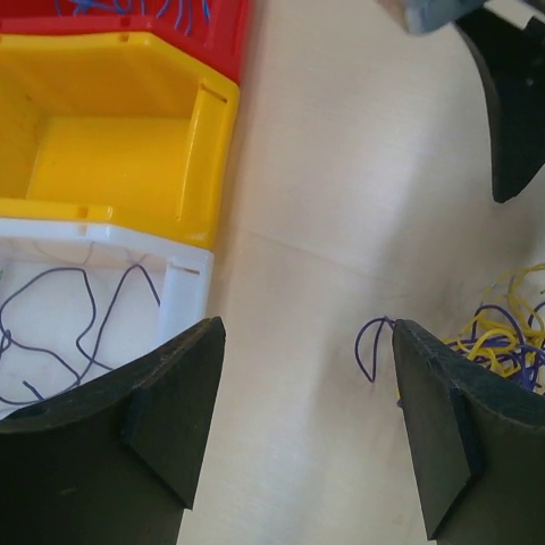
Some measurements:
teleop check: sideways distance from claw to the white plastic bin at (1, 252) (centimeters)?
left by 22 centimeters
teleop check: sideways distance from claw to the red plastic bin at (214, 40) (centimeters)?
left by 7 centimeters
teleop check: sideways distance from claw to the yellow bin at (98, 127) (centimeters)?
left by 17 centimeters
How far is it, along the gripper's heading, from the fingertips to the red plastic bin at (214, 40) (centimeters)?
23 centimeters
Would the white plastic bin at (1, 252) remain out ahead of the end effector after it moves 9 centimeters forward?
yep
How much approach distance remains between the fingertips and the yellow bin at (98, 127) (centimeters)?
23 centimeters
